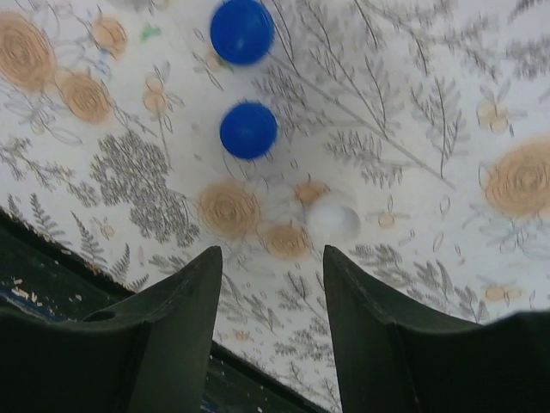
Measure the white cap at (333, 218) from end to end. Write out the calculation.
Real span ~ 3.1 cm
Edges: (307, 226), (355, 212)
Span in pixels = sqrt((355 - 307)**2 + (226 - 212)**2) = 50 px
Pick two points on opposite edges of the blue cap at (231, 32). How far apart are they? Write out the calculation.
Real span ~ 2.9 cm
Edges: (210, 32), (272, 32)
Span in pixels = 272 - 210 = 62 px
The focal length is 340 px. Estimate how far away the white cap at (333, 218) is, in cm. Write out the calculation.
Distance from the camera = focal length * real span / span in pixels = 340 * 3.1 / 50 = 21.1 cm
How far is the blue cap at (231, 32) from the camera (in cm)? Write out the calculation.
Distance from the camera = focal length * real span / span in pixels = 340 * 2.9 / 62 = 15.9 cm
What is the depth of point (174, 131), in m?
0.196
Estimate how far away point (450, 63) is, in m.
0.160
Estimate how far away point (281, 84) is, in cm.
17.6
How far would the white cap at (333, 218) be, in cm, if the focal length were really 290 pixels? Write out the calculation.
Distance from the camera = focal length * real span / span in pixels = 290 * 3.1 / 50 = 18.0 cm
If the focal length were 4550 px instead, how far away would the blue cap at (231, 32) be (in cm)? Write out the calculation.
Distance from the camera = focal length * real span / span in pixels = 4550 * 2.9 / 62 = 212.8 cm
